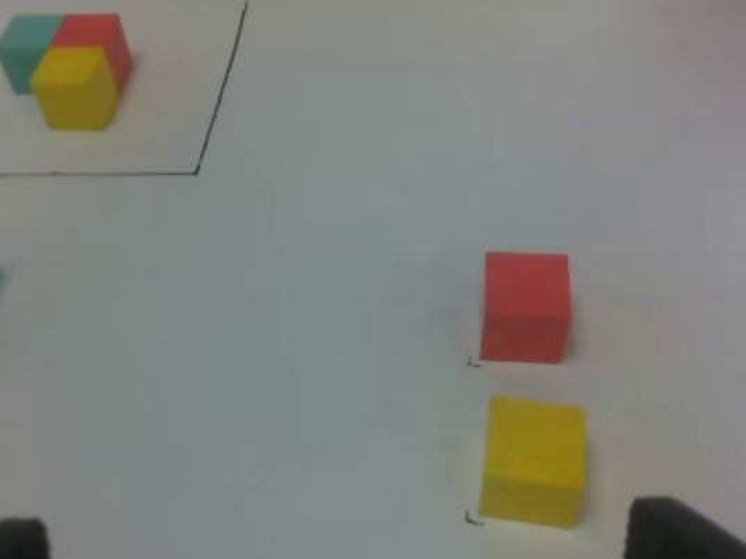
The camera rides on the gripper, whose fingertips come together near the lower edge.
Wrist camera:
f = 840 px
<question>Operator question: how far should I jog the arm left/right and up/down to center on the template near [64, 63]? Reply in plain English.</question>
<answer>Lining the jaws up with the template near [64, 63] requires a translation of 14.0 cm to the left and 3.4 cm up.</answer>
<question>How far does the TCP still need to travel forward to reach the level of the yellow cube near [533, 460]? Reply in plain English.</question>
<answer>Along the gripper's pointing direction, the yellow cube near [533, 460] lies ahead of the fingertips by 18.2 cm.</answer>
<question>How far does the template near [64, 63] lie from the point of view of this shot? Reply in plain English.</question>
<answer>By my estimate, the template near [64, 63] is 49.6 cm from the camera.</answer>
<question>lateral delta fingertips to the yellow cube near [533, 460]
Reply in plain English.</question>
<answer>Compared with the fingertips, the yellow cube near [533, 460] sits off to the side by 8.7 cm to the right.</answer>
